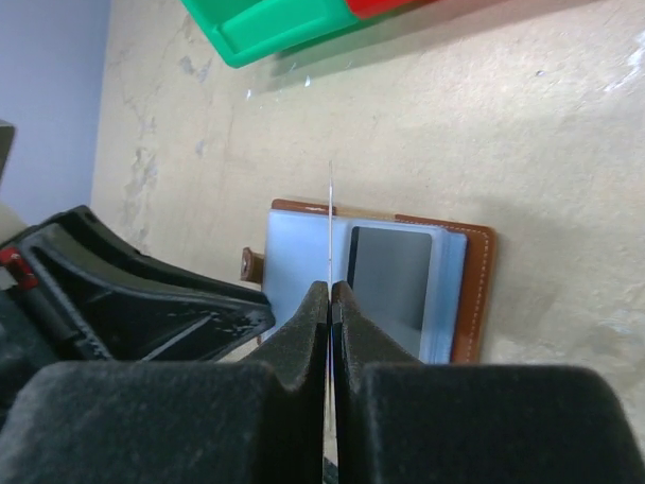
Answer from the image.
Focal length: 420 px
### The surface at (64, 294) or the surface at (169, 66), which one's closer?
surface at (64, 294)

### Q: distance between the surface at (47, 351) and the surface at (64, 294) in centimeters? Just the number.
2.7

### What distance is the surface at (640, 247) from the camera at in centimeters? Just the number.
14.3

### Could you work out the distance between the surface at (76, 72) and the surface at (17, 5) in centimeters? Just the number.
9.6

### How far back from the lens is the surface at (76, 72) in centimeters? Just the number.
61.9

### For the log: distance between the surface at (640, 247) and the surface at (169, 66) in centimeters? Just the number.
44.9

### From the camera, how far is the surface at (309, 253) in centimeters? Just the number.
25.4

